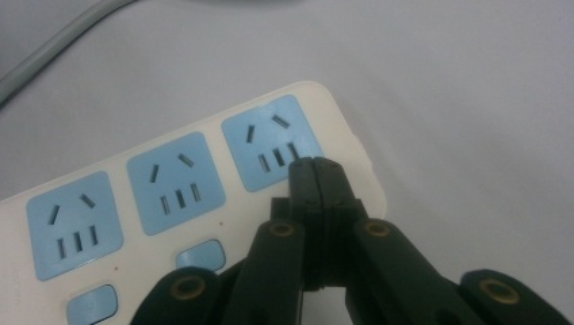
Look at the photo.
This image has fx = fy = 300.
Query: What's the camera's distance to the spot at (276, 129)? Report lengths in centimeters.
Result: 12.4 cm or so.
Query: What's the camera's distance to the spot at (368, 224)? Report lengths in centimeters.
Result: 7.3 cm or so.
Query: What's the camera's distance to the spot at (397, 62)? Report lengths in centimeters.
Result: 16.7 cm or so.
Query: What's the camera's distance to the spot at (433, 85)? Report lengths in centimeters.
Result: 16.2 cm or so.
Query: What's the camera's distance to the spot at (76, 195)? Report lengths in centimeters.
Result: 11.9 cm or so.
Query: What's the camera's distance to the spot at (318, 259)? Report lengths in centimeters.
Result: 7.9 cm or so.
